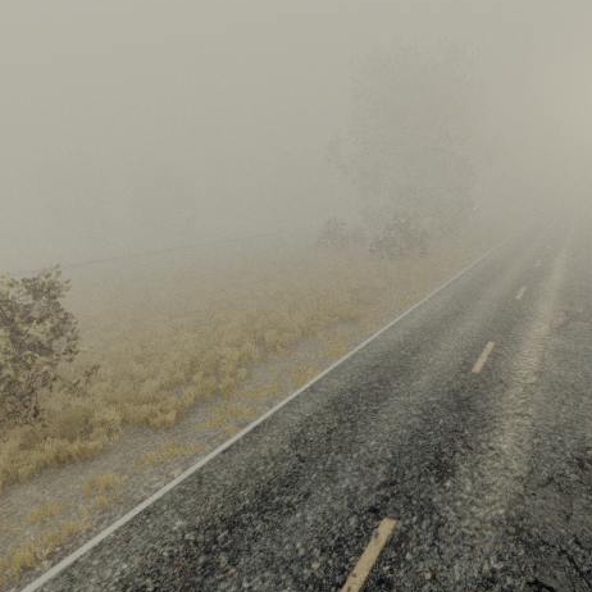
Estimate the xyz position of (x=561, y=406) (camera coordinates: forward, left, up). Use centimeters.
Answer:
(742, -519, -216)

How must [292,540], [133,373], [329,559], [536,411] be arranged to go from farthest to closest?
[133,373] > [536,411] > [292,540] > [329,559]

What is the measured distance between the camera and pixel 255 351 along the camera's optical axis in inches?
501

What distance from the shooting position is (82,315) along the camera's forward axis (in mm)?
19935

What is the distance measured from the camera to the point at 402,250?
2900cm

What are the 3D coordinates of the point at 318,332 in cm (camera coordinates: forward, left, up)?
(1442, -85, -131)

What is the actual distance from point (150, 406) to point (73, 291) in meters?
22.8

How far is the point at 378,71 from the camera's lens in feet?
112

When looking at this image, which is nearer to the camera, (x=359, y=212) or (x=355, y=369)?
(x=355, y=369)

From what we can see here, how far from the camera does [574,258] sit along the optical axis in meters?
22.2

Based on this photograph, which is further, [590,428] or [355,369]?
[355,369]

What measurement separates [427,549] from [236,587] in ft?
7.51

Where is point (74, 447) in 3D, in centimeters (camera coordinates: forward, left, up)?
(817, 414, -290)

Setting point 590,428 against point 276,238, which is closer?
point 590,428

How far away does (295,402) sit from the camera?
9.18 m

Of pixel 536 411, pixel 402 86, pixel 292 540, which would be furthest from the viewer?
pixel 402 86

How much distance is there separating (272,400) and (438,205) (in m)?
34.9

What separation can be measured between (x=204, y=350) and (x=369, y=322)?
229 inches

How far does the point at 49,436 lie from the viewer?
30.2 feet

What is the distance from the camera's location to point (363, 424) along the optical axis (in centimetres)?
773
